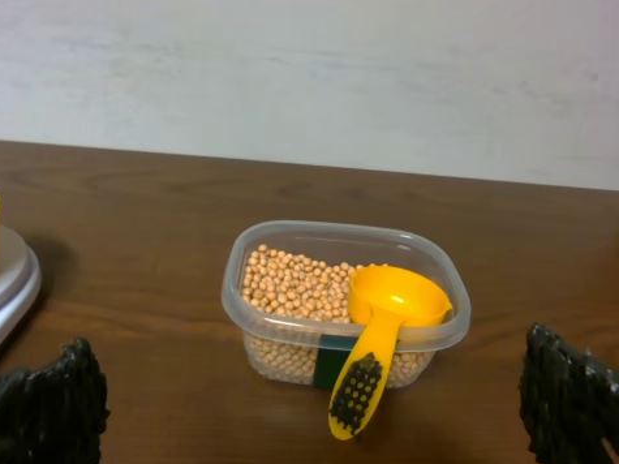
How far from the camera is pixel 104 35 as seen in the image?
0.52 m

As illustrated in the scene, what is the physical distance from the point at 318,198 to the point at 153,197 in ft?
0.66

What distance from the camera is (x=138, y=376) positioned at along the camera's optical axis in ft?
0.94

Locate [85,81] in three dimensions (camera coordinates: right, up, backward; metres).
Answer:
(-0.296, 0.199, -0.548)

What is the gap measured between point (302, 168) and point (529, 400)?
1.804 ft

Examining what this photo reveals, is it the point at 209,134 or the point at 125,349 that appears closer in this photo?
the point at 125,349

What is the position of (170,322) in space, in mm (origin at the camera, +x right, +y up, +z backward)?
(-110, -71, -331)

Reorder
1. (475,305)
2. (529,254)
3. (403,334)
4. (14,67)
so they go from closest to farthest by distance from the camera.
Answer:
(403,334)
(475,305)
(529,254)
(14,67)

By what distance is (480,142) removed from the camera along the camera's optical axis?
629mm

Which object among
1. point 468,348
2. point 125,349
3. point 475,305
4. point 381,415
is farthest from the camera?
point 475,305

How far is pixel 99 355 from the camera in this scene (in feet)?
0.97

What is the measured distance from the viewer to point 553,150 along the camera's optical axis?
64.2 centimetres

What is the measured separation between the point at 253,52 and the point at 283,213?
21.8 centimetres

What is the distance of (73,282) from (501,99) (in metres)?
0.58

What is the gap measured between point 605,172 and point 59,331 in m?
0.76

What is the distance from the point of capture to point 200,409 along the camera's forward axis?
0.888ft

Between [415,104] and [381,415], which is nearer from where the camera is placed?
[381,415]

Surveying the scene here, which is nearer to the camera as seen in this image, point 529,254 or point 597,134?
point 529,254

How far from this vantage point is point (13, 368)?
28.0 centimetres

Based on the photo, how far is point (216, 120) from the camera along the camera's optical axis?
0.59m

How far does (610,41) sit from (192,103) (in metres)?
0.57

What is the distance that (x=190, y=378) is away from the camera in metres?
0.29

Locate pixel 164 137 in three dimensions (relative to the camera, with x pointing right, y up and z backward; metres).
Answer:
(-0.205, 0.134, -0.594)
